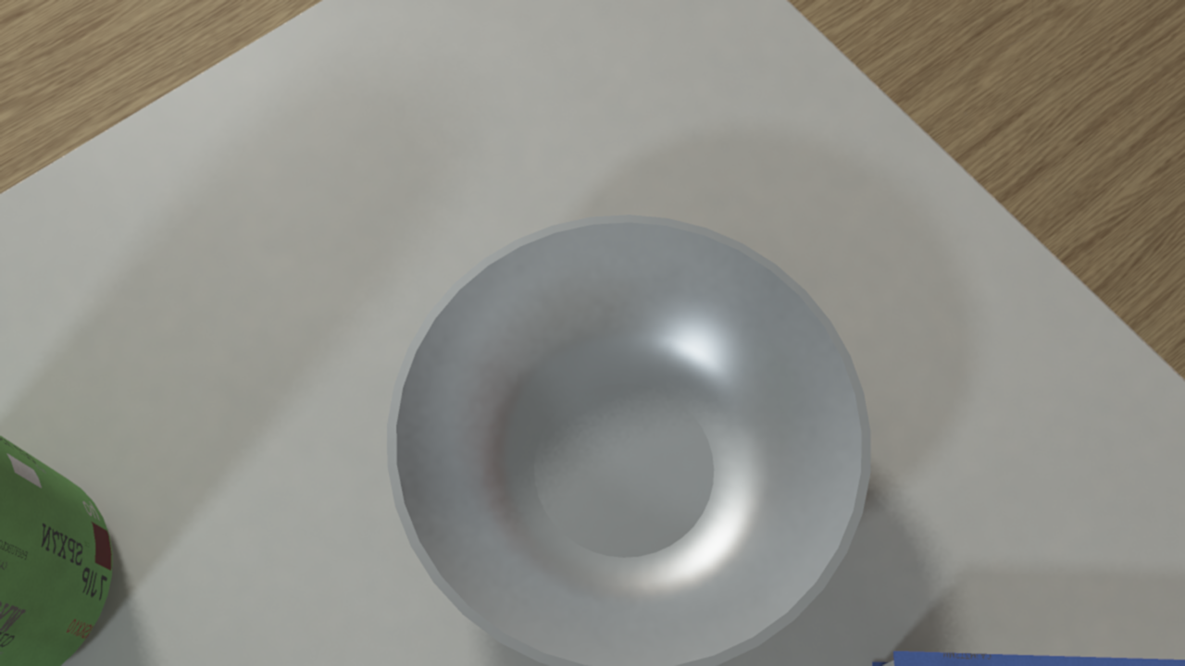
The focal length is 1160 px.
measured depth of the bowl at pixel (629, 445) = 41.8 centimeters.
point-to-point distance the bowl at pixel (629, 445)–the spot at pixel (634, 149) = 12.6 centimeters.
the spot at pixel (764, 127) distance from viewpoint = 47.4 centimeters.
